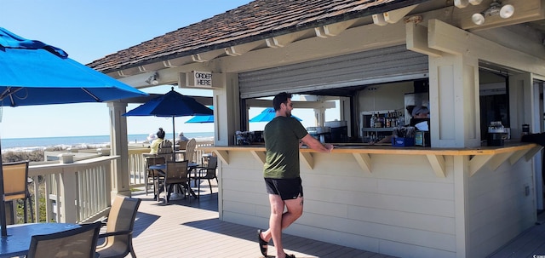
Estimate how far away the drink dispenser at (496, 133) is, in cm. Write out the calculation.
Opposite edges: (497, 121), (497, 146)
Physical span ≈ 24.3 cm
Span in pixels = 146 - 121 = 25 px
Focal length ≈ 390 px
Distance from the camera = focal length * physical span / span in pixels = 390 * 24.3 / 25 = 379.1 cm
